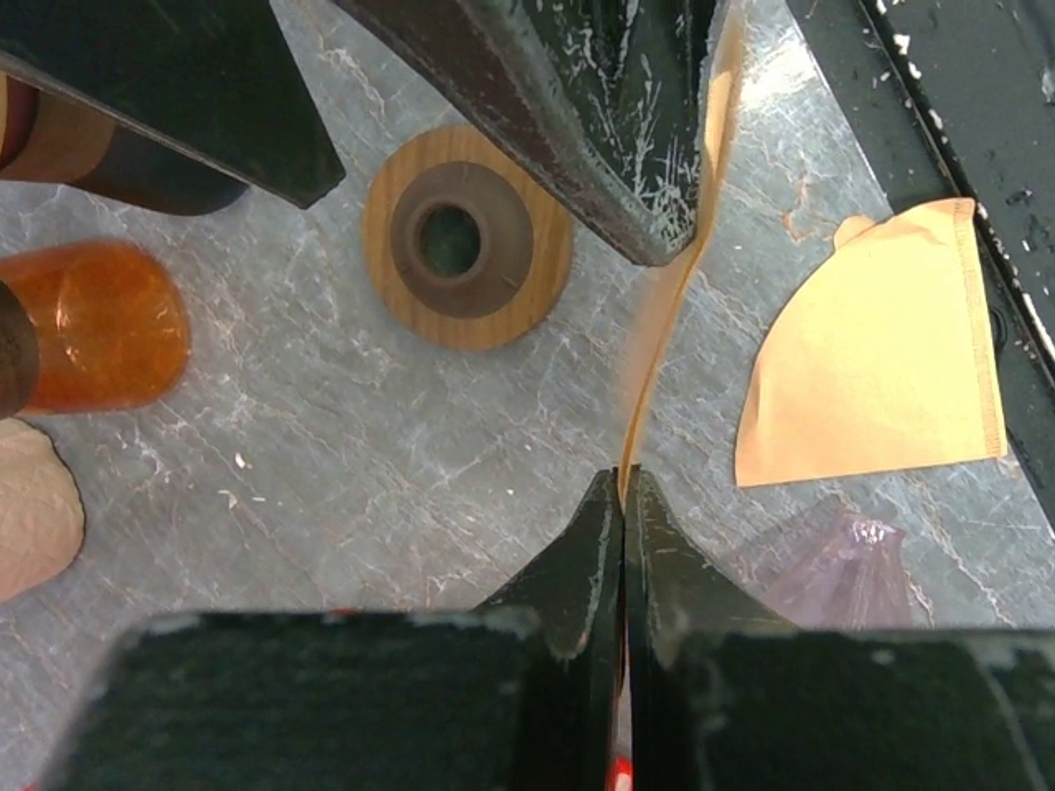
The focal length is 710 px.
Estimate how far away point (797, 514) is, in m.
0.332
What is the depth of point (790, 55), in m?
0.292
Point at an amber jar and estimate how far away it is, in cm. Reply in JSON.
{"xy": [56, 336], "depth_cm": 31.2}
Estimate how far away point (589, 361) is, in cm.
33.6
